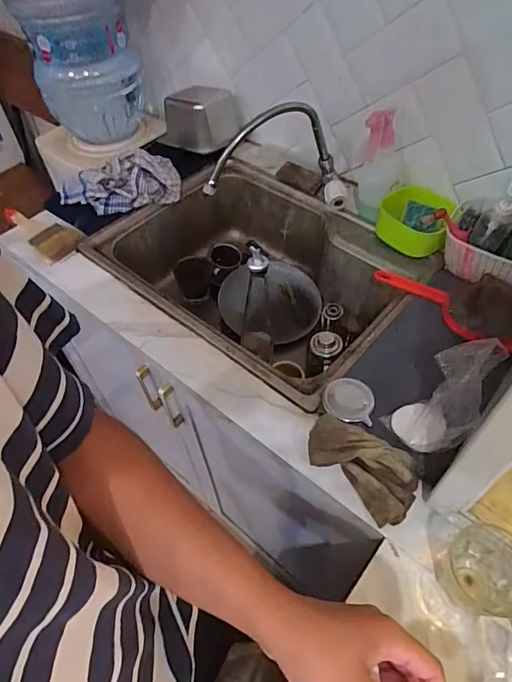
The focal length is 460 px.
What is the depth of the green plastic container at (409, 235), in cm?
85.5
